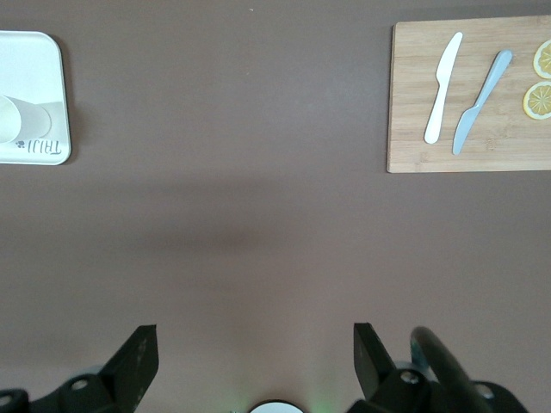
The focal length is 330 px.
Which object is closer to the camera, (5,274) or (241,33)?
(241,33)

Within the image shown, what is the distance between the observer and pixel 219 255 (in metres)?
0.63

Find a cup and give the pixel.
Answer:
[12,120]

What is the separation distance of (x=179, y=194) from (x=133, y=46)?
260mm

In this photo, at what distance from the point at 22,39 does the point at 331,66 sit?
1.704 ft

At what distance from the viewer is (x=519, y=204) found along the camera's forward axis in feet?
1.93

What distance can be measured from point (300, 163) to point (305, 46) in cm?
19.3

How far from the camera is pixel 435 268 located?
0.62m

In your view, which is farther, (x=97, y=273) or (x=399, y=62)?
(x=97, y=273)

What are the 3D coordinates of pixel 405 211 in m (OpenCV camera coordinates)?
(0.229, 0.006, 0.598)

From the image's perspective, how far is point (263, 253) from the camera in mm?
627

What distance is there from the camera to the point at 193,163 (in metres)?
0.59

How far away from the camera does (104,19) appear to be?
1.802ft

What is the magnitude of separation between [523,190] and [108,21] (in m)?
0.77

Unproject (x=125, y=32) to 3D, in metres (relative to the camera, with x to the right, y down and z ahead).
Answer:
(-0.255, -0.294, 0.552)

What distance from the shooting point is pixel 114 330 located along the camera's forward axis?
2.221 ft

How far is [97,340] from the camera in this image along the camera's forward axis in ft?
2.24

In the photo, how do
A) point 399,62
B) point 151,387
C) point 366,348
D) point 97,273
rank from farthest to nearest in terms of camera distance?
point 151,387 → point 97,273 → point 399,62 → point 366,348
